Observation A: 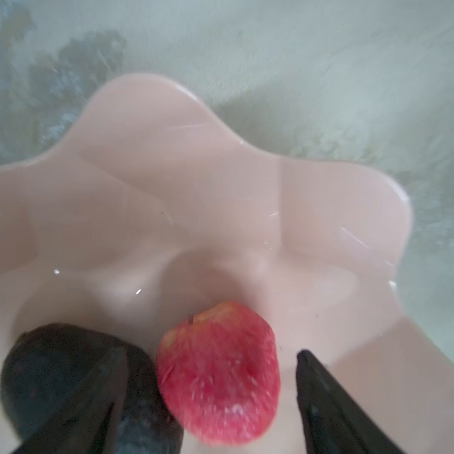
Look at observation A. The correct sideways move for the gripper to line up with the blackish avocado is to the left.
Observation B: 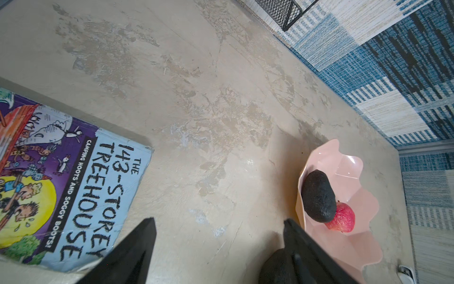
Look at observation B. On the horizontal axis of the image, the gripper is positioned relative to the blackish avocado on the left.
